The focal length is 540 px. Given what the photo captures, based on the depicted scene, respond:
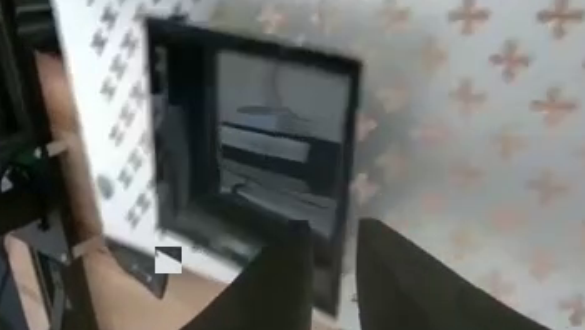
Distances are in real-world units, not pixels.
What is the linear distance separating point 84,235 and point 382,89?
1.551 ft

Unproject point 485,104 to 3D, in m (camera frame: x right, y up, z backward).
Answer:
(0.037, 0.012, -0.103)

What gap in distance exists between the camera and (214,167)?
6.10 inches

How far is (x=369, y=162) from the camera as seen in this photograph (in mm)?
124

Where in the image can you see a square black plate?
(254, 164)

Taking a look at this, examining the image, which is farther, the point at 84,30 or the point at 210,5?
the point at 84,30

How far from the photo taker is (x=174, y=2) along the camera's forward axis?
14.6 centimetres

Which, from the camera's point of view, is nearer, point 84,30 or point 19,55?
point 84,30

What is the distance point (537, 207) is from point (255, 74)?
0.234 ft

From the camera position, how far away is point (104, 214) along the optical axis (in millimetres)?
207

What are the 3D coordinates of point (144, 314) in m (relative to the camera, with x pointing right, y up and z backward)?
(-0.139, -0.139, -0.506)

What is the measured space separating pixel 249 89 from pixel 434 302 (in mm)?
83

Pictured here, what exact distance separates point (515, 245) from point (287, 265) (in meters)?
0.053

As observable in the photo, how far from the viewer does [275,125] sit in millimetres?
137

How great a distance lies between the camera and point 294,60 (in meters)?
0.127

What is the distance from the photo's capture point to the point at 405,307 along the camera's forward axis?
0.247 ft

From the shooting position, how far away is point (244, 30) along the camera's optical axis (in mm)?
134

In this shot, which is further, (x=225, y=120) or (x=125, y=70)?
(x=125, y=70)
